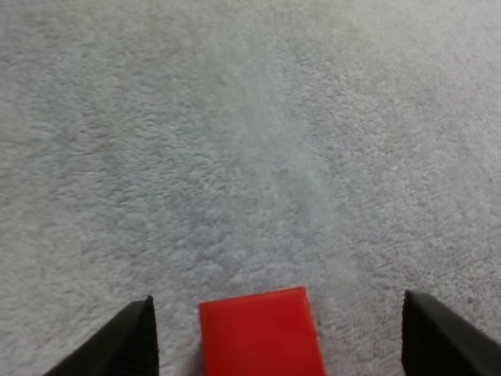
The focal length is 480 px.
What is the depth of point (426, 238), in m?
0.228
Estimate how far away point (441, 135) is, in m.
0.263
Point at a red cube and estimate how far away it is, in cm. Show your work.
Pixel: (260, 334)
Edge pixels: (202, 343), (314, 331)
Span in the image = √((314 − 202)² + (343 − 331)²) = 113 px
Real span ≈ 3.7 cm
Distance from the camera = focal length × real span / span in the image = 480 × 3.7 / 113 = 15.7 cm
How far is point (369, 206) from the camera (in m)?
0.235
